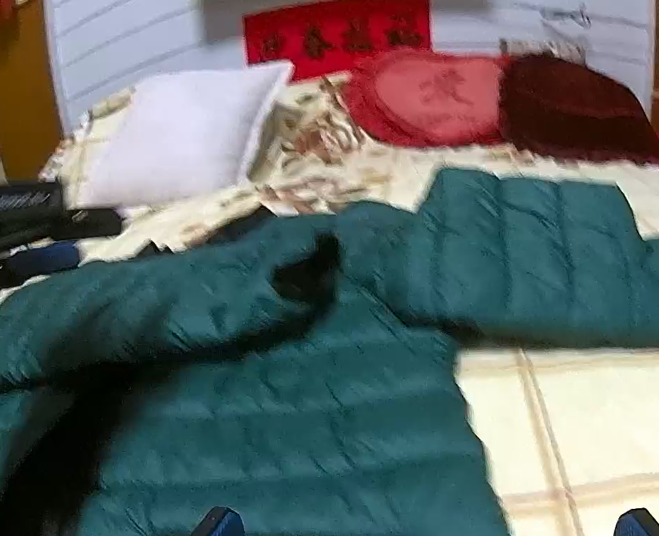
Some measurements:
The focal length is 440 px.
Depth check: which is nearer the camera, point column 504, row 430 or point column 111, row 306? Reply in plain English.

Between point column 504, row 430 and point column 111, row 306, the one more in the foreground is point column 504, row 430.

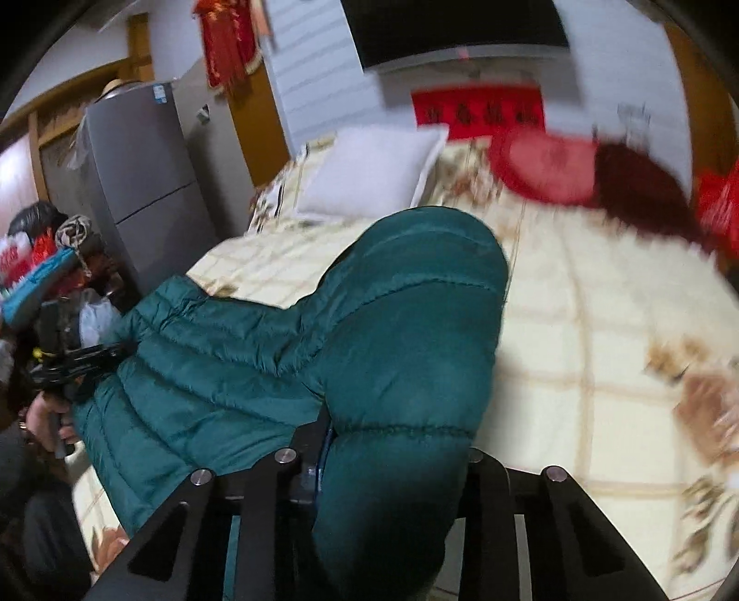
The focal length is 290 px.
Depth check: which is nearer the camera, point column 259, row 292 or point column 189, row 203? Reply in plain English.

Between point column 259, row 292 and point column 189, row 203, the one more in the foreground is point column 259, row 292.

